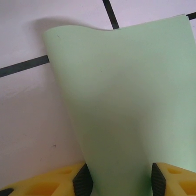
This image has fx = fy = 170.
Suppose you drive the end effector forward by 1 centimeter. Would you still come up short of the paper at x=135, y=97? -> yes
